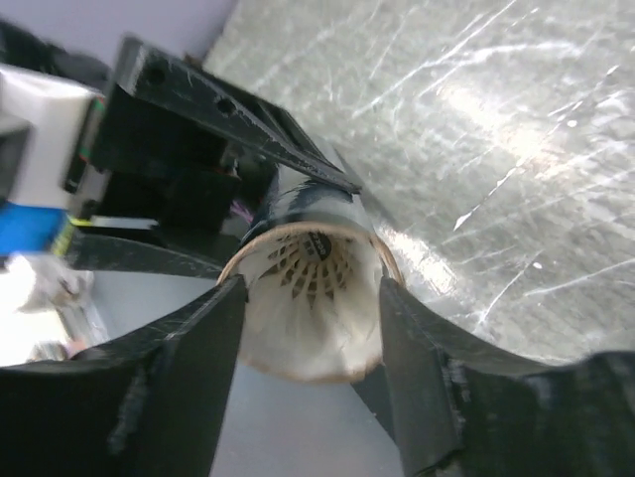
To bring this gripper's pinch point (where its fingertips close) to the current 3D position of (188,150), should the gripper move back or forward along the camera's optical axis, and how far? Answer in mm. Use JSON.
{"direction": "forward", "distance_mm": 66}

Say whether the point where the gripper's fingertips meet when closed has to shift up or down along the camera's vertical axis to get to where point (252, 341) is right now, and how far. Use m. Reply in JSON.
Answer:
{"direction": "down", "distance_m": 0.022}

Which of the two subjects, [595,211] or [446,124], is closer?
[595,211]

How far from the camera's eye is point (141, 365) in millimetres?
69

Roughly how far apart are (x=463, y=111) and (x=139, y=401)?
1.456 ft

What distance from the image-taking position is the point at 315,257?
7.14 inches

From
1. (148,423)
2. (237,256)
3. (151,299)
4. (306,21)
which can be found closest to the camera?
(148,423)

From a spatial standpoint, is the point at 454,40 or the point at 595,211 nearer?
the point at 595,211

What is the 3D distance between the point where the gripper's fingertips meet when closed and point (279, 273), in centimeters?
2.1

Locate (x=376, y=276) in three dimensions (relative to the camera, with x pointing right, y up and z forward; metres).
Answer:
(0.019, -0.015, 0.147)

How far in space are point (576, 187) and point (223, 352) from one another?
1.255ft

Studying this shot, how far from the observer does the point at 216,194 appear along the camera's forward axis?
245mm

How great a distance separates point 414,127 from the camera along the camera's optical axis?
18.19 inches

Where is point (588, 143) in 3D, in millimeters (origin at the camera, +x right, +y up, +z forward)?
(252, 89, 369)

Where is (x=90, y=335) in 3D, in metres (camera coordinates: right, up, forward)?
(-0.483, -0.203, 0.797)

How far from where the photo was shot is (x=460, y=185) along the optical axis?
43.1cm

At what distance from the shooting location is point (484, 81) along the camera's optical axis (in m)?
0.423

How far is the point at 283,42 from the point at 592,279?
1.644 feet

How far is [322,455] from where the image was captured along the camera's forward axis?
49.8 cm

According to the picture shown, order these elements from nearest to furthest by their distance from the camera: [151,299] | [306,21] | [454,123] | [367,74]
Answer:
[454,123]
[367,74]
[306,21]
[151,299]

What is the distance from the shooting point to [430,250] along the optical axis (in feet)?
1.458

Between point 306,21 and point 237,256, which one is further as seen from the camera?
point 306,21

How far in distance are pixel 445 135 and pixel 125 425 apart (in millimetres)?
440

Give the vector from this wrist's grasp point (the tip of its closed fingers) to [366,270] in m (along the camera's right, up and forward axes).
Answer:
(0.022, 0.005, 0.003)

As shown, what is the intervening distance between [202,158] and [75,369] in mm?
183

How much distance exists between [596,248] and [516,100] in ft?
0.552

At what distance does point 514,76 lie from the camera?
40.7cm
